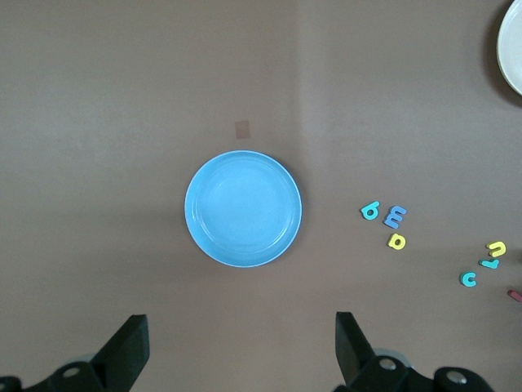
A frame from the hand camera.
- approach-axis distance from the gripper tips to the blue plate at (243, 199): 15.2in.
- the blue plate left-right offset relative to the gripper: Left by 1.0in.
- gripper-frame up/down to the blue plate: Up by 1.1in.
